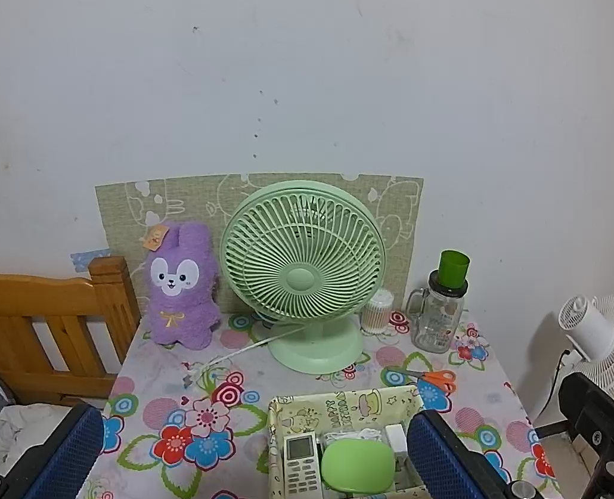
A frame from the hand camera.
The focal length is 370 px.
Which of pixel [431, 282] or pixel [538, 424] is the shorter distance from the camera?
[A] pixel [538, 424]
[B] pixel [431, 282]
Answer: B
What's the camera's distance to pixel [275, 152]?
[A] 35.7 centimetres
[B] 100.3 centimetres
[C] 59.9 centimetres
[D] 21.3 centimetres
Answer: C
Tell me the distance from the viewpoint to pixel [402, 43].
[A] 11.0 centimetres
[B] 52.8 centimetres
[C] 115.7 centimetres
[D] 24.1 centimetres
Answer: B
